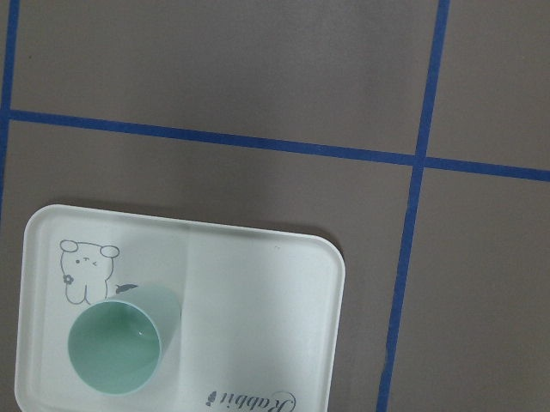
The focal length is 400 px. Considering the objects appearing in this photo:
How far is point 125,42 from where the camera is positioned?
1.218 feet

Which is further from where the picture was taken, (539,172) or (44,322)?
(44,322)

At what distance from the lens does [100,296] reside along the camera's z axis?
39.1 centimetres

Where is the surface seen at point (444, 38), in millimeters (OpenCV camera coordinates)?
(153, -150, 357)

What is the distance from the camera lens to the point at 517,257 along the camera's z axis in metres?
0.369

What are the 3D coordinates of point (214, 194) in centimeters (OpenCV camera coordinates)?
(-5.8, -1.0, 37.9)

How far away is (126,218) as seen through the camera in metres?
0.381

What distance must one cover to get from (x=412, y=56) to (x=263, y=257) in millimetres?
230

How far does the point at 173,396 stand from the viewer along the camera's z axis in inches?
15.50

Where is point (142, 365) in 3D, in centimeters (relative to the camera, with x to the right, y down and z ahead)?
(-11.6, 14.0, 34.5)

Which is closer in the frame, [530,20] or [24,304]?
[530,20]

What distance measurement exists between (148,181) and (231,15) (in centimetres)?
17.4

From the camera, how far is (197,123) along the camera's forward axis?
374 millimetres

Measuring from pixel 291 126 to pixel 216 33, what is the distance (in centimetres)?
11.1

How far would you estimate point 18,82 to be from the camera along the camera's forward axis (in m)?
0.380

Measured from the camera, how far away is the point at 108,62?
1.226ft

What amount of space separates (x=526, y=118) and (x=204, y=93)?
296 mm

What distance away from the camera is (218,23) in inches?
14.40

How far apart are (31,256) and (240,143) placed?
0.764 ft

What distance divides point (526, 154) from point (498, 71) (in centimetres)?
8.0
